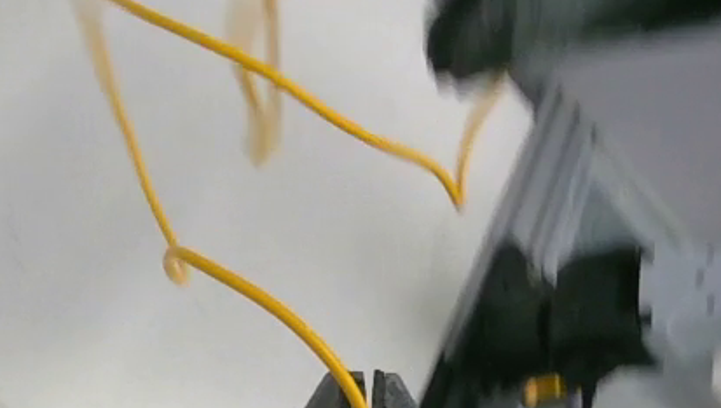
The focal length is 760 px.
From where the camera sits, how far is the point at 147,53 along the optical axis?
0.470 metres

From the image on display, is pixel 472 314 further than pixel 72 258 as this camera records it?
Yes

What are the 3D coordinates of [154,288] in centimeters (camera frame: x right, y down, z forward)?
(-11.4, 4.8, 42.1)

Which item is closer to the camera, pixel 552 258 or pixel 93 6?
pixel 93 6

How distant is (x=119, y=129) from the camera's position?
1.444 ft

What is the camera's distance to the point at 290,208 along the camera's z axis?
500 millimetres

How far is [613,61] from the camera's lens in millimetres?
725

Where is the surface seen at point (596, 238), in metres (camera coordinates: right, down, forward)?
(0.225, 0.033, 0.720)

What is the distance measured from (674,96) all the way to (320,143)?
0.378 metres

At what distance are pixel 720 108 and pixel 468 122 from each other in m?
0.253

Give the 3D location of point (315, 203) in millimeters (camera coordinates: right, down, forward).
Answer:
(-30, 1, 515)

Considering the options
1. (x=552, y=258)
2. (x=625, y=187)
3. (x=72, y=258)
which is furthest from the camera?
(x=625, y=187)

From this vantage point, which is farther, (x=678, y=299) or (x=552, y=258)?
(x=552, y=258)

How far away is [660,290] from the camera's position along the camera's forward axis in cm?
46.1

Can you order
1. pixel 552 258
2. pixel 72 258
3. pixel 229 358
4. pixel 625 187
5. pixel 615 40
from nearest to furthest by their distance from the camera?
1. pixel 615 40
2. pixel 72 258
3. pixel 229 358
4. pixel 552 258
5. pixel 625 187

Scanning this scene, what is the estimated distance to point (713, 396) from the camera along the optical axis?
30.49 inches

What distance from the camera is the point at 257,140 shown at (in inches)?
19.75

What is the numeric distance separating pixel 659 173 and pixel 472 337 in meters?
0.345

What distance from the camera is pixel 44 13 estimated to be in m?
0.436

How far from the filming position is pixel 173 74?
0.476m

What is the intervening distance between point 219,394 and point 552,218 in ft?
1.237

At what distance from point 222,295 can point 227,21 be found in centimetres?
18.7

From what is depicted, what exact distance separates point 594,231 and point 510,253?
14.3 cm
